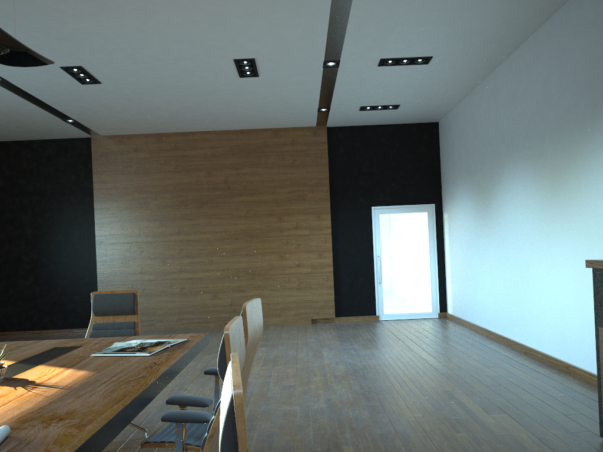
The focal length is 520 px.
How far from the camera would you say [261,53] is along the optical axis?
610 cm

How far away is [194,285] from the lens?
9.78 m

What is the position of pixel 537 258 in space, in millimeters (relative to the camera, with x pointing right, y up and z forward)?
(2722, -92, 6022)

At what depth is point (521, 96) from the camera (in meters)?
6.25

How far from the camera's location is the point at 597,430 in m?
3.74

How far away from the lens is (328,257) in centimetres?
979

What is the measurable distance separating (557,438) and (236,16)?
4.60 metres

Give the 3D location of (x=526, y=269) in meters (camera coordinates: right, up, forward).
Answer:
(2.73, -0.24, 6.32)

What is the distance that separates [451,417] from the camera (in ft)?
13.7

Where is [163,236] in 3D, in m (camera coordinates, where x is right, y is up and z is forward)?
(-2.58, 0.26, 9.78)

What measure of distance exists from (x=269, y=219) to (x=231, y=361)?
28.2ft

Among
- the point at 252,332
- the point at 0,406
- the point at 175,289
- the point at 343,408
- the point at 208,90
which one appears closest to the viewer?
the point at 0,406

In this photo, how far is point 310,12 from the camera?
510 centimetres

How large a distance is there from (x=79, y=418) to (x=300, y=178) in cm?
815

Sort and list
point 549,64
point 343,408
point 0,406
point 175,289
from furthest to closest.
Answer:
point 175,289 > point 549,64 > point 343,408 > point 0,406

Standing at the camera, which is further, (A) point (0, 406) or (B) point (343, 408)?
(B) point (343, 408)

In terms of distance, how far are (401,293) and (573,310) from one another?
4724 millimetres

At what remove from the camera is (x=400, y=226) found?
9916mm

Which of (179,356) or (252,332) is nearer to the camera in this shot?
(252,332)

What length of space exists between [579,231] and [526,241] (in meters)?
1.21

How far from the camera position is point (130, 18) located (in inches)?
200

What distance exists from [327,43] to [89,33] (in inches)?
99.7

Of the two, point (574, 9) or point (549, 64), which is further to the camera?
point (549, 64)
